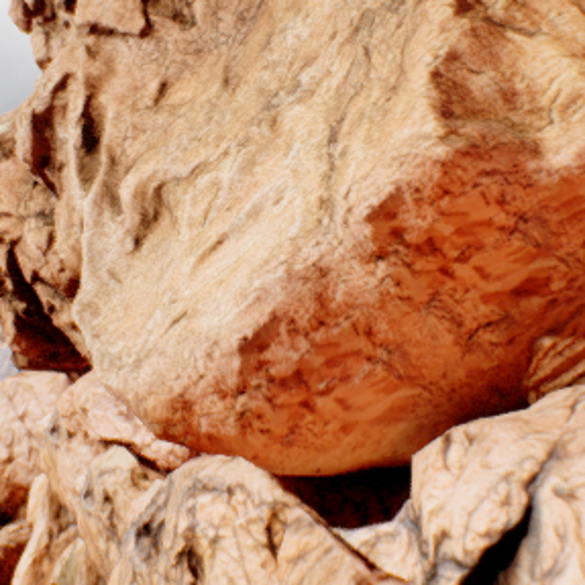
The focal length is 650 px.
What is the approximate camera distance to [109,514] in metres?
28.3

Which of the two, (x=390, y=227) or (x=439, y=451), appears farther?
(x=439, y=451)

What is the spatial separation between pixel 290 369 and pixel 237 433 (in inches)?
55.1

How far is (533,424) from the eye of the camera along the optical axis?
37.6ft

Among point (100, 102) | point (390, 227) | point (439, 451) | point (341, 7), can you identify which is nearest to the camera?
point (390, 227)

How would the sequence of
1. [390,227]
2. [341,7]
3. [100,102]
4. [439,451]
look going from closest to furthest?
[390,227]
[439,451]
[341,7]
[100,102]

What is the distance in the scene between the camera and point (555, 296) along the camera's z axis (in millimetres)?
12446

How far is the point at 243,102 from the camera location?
46.8 feet

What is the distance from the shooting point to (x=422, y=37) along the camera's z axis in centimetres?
1197

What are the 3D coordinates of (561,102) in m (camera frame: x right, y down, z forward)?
(4.73, -3.47, 11.95)

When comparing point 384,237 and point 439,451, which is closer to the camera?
point 384,237

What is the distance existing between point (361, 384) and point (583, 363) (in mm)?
4055

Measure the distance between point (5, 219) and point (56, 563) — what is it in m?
26.4

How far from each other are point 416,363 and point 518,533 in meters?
2.91

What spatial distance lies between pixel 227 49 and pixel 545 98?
7846 mm

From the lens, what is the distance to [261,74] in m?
14.5

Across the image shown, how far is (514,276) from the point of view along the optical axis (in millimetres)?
12115

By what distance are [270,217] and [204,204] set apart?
5.33 ft

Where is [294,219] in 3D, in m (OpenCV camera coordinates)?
(-0.02, -1.40, 11.84)

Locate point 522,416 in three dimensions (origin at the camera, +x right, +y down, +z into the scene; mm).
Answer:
(3829, 1985, 12225)

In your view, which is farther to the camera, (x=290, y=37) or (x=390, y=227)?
(x=290, y=37)

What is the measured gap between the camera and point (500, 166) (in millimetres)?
11062

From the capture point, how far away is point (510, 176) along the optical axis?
36.8 ft
